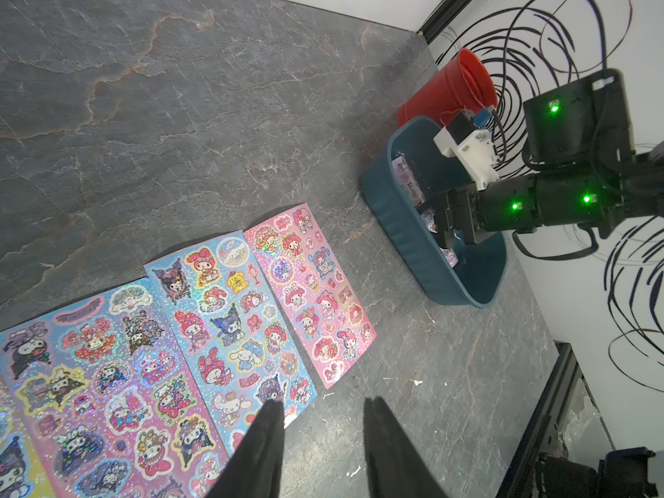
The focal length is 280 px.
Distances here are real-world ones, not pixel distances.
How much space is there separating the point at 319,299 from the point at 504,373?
1.217ft

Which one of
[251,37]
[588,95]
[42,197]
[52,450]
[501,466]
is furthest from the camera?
[501,466]

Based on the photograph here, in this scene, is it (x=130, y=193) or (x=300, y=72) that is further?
(x=300, y=72)

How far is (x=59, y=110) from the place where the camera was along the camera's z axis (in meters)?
0.21

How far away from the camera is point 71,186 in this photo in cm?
20.1

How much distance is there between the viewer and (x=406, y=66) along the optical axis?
1.793ft

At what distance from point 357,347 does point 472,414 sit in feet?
0.73

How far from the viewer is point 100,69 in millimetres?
233

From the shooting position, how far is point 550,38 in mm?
529

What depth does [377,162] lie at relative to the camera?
1.123 feet

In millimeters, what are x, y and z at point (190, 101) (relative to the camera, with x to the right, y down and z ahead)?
(-142, -137, 273)

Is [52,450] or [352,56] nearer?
[52,450]

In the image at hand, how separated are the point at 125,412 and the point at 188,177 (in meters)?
0.18

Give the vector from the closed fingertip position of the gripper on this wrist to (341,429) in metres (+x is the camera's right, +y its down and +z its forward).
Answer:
(0.013, 0.118, 0.182)

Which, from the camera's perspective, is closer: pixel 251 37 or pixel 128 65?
pixel 128 65

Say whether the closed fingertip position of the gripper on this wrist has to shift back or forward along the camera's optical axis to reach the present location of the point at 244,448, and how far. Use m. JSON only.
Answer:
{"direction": "back", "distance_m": 0.026}

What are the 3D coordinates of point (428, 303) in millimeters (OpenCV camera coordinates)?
(137, 74, 402)

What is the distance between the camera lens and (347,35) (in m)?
0.46

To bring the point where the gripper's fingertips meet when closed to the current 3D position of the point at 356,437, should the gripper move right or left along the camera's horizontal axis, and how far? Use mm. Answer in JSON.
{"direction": "right", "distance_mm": 28}

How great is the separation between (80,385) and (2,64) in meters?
0.23

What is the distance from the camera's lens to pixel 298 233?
29.9 centimetres

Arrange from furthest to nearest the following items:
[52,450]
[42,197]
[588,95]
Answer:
[588,95]
[42,197]
[52,450]

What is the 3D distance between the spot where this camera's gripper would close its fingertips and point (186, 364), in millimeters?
168

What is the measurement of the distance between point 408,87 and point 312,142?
28.8cm

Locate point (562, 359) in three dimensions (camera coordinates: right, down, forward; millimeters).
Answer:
(482, 217, 599)

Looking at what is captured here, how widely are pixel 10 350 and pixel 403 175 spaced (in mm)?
428

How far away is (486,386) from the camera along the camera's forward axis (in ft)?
1.41
